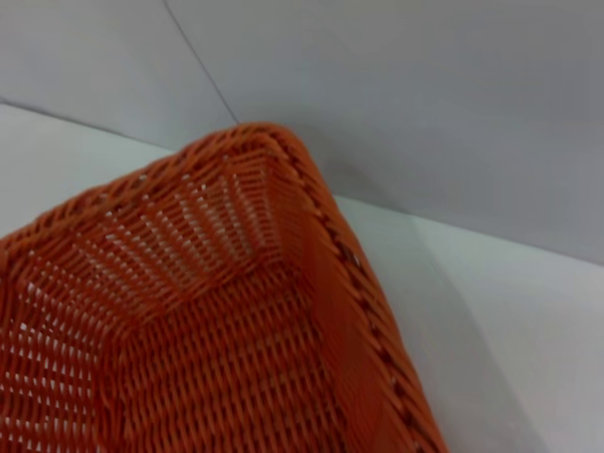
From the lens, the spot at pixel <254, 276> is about 40.1 cm away.
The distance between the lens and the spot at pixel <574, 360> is 30.2 cm.
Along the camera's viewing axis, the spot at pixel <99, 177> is 54.1 cm out.
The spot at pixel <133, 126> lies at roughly 51.9 cm from the camera.
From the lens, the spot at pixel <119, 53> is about 40.9 cm away.
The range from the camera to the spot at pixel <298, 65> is 31.1 cm.
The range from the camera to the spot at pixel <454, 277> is 35.3 cm.
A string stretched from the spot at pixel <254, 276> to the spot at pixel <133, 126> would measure 21.0 cm.
